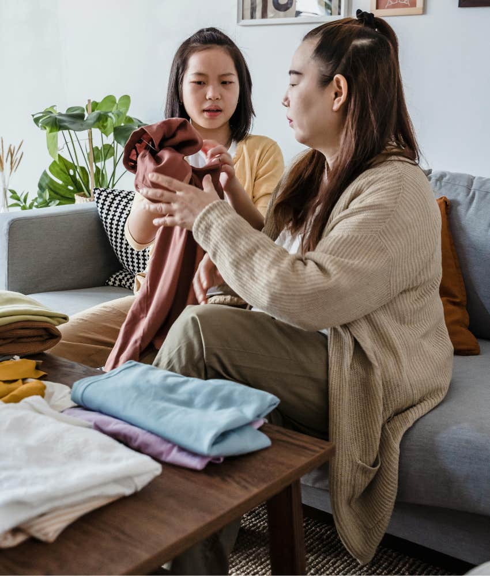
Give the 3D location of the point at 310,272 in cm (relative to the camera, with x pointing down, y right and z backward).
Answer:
(-3, 11, -126)

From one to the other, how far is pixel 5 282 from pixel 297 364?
1.47 meters

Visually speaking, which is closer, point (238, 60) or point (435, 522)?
point (435, 522)

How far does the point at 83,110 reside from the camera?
3168 millimetres

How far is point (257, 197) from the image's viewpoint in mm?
2098

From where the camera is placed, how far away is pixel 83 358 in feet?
6.32

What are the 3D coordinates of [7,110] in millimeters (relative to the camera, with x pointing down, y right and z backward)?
(-959, -1280, -3873)

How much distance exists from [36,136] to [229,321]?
9.62 ft

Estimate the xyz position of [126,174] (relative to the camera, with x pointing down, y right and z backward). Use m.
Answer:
(-0.57, -0.59, -3.59)

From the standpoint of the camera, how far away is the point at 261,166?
2.12m

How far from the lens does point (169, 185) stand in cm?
138

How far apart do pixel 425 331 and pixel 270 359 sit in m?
0.33

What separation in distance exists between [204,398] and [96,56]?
9.36 feet

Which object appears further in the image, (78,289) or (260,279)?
(78,289)

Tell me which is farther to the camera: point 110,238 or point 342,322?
point 110,238

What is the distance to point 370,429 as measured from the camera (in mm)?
1358

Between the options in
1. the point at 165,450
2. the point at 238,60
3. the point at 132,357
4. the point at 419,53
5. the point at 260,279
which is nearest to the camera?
the point at 165,450

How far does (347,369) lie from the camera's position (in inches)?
52.8

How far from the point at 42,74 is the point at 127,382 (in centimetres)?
307

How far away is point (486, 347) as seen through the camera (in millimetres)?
1861

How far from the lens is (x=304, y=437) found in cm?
109

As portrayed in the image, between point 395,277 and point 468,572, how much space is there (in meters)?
0.52

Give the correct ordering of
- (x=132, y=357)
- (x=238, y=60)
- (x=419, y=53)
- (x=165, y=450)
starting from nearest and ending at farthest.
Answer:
(x=165, y=450), (x=132, y=357), (x=238, y=60), (x=419, y=53)
